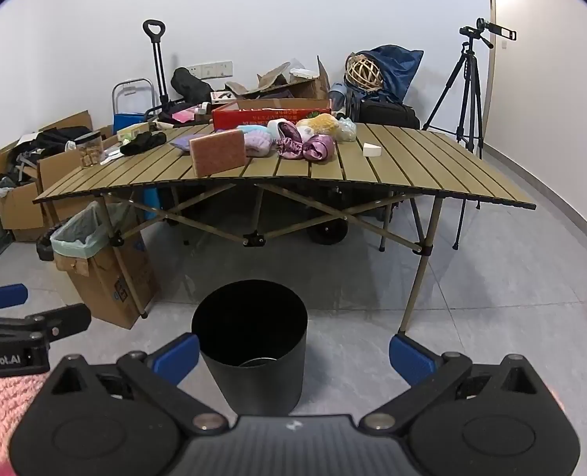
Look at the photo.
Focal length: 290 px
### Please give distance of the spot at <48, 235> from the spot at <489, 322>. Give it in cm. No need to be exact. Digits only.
161

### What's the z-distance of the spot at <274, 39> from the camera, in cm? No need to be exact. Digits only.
126

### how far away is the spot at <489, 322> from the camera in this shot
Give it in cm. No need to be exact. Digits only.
80

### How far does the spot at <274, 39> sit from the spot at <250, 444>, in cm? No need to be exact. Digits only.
163

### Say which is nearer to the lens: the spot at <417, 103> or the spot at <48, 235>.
spot at <48, 235>

